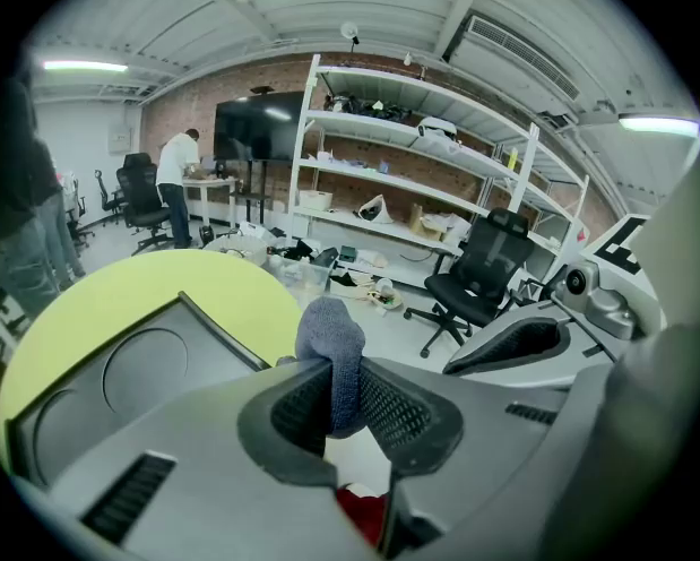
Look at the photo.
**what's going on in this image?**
A grey gripper holds a dark blue fabric item near a yellow-green round table, with shelves, office chairs and people in the room behind.

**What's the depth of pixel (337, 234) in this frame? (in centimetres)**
229 cm

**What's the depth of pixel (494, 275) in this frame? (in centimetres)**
114 cm

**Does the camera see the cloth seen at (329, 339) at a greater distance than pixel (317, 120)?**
Nope

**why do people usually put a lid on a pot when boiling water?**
A lid keeps the heat in, so the water boils faster.

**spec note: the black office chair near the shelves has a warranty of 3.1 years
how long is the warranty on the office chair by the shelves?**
The warranty on that chair is 3.1 years.

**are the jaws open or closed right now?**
The jaws are closed on a piece of fabric.

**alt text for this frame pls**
Wrist camera view of a cluttered workshop

